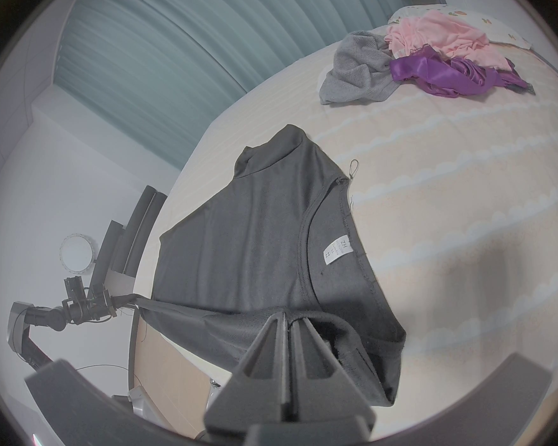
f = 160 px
Which is nearer in depth, the spot at pixel (253, 105) or the spot at pixel (289, 123)?
Answer:
The spot at pixel (289, 123).
i need the depth for the spot at pixel (142, 205)
Answer:
Around 179.4 cm.
Any idea how far the spot at pixel (359, 171) is from the spot at pixel (406, 359)?
Answer:
Around 20.2 cm.
Less than 40 cm between the lens and the spot at pixel (359, 171)?
Answer:
Yes.
What is the Euclidean distance between the spot at pixel (253, 105) and the spot at pixel (332, 212)?
Answer:
Around 73.5 cm.
The spot at pixel (259, 163) vs the spot at pixel (332, 212): is the first one farther from the camera?
Answer:
Yes.
Could you tell me how far apart the spot at pixel (142, 205) and the spot at pixel (289, 123) really are?
Answer:
Around 233.7 cm.
Looking at this photo, what's the depth of the spot at pixel (406, 359)?
Answer:
Around 8.3 cm.
